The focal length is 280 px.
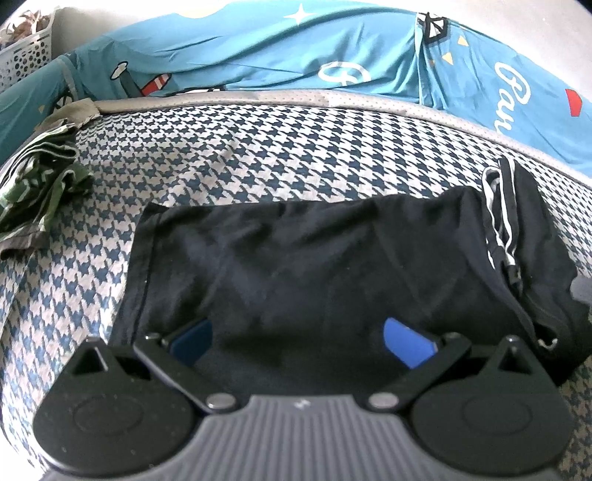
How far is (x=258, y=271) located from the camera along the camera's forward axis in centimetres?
18.2

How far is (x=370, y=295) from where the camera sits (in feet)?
0.58

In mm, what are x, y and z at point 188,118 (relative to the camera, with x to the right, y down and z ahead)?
(-160, -191, 331)

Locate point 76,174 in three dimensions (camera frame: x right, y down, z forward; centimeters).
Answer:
(-24.8, -8.8, 21.8)

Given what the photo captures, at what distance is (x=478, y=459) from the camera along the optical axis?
0.112ft

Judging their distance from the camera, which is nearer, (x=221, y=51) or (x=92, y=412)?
(x=92, y=412)

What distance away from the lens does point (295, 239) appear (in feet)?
0.66

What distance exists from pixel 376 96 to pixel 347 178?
0.20 m

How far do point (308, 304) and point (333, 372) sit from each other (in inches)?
1.80

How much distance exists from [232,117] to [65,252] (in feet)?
0.86

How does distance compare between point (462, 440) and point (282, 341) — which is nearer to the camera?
point (462, 440)

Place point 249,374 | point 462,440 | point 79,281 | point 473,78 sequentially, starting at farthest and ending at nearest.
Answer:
point 473,78, point 79,281, point 249,374, point 462,440

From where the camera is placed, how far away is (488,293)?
0.551ft

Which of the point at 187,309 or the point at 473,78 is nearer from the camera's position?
the point at 187,309

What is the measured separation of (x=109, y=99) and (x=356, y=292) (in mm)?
579

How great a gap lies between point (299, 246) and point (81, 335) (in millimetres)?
180

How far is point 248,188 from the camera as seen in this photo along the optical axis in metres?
0.25

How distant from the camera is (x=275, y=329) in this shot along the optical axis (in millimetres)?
162

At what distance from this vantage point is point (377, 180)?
0.25 metres

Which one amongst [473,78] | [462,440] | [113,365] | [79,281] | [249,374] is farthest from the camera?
[473,78]

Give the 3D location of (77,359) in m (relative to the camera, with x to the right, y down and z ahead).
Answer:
(-0.071, 0.033, 0.061)

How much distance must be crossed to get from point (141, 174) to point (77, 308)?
0.546ft

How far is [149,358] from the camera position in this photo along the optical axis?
72mm
